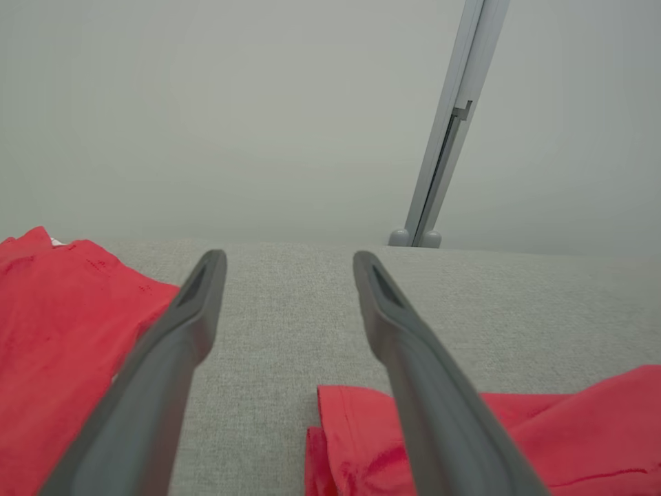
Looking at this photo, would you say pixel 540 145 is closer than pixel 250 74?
No

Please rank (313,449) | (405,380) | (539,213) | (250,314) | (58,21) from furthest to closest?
(539,213)
(58,21)
(250,314)
(313,449)
(405,380)

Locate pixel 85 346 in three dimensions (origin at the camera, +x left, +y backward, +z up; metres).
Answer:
(0.155, -0.199, -0.063)

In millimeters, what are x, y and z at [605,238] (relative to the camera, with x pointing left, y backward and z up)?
(-603, -776, 22)

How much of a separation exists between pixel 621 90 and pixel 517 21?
0.798 ft

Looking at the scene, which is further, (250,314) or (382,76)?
(382,76)

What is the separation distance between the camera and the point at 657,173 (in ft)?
2.304

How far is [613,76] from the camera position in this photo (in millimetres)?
593

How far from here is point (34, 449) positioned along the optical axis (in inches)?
5.55

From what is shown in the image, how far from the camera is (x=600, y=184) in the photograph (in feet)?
2.305

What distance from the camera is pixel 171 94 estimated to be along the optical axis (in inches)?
20.78

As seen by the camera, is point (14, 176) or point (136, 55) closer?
point (136, 55)

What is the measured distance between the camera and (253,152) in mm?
594

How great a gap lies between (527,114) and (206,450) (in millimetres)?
696

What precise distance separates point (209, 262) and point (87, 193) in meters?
0.671

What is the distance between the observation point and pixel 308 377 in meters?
0.223

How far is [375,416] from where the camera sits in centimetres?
18.0

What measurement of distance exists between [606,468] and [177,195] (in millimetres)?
656

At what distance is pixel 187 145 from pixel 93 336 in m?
0.449

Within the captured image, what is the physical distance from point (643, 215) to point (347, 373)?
2.799 ft

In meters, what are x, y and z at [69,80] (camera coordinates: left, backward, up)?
(0.425, -0.496, 0.274)

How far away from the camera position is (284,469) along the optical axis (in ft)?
0.571

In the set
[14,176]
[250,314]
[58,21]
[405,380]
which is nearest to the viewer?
[405,380]
